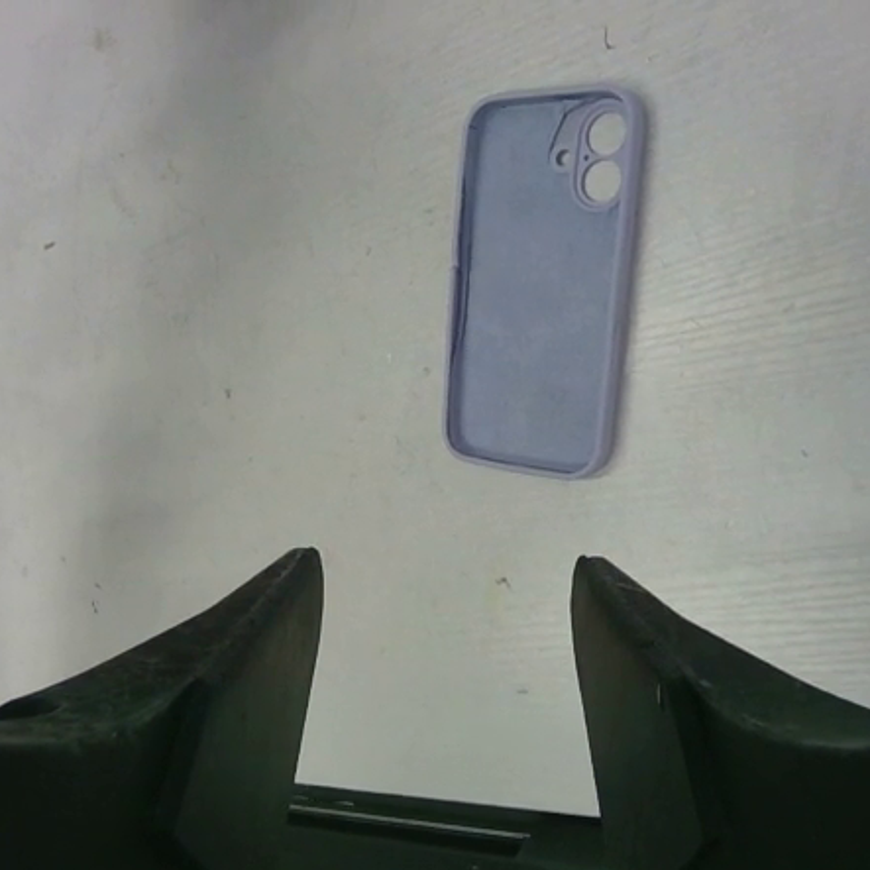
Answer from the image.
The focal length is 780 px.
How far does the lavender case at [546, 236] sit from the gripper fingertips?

about 201 mm

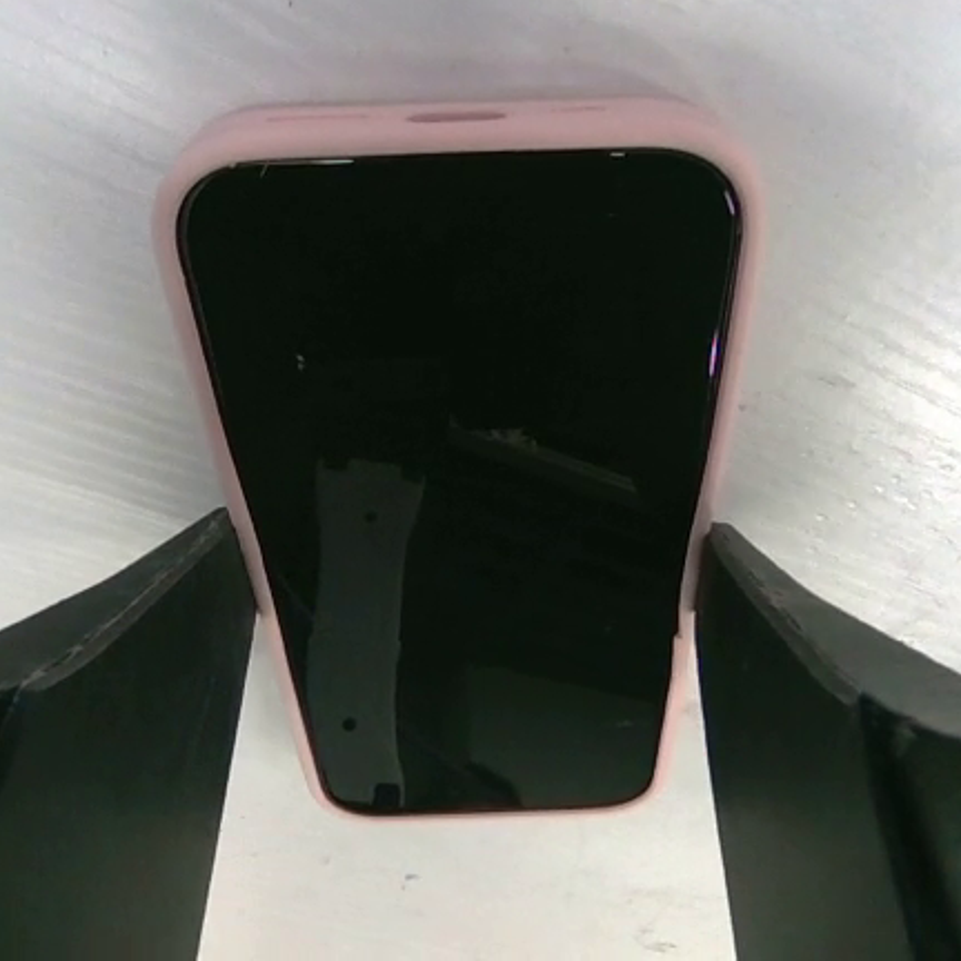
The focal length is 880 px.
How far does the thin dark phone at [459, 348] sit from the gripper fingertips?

about 43 mm

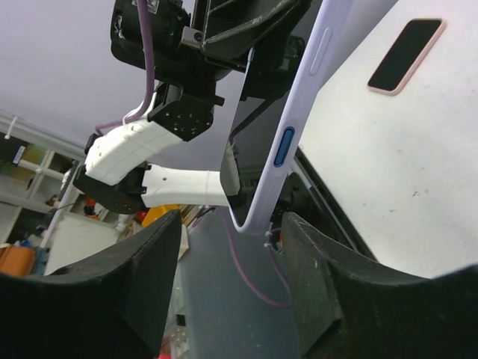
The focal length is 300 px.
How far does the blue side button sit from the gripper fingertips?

about 45 mm

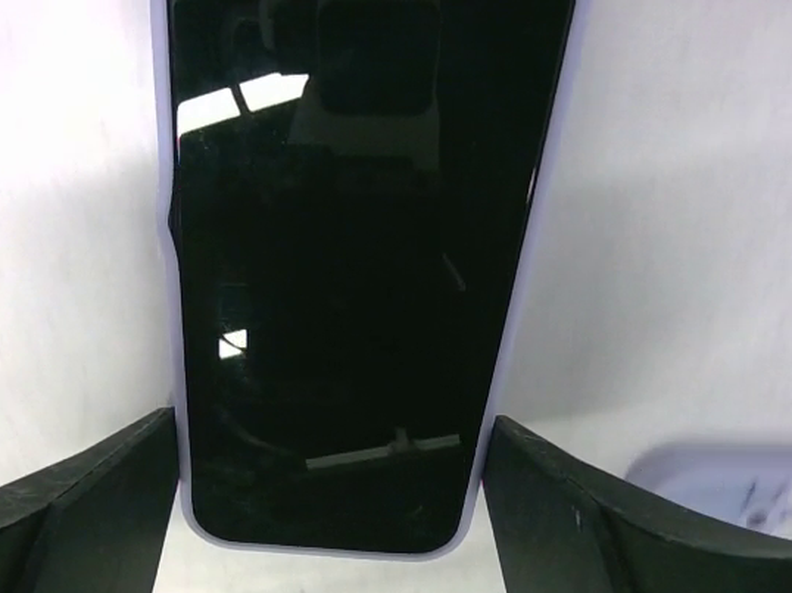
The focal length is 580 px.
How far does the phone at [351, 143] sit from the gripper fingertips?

about 72 mm

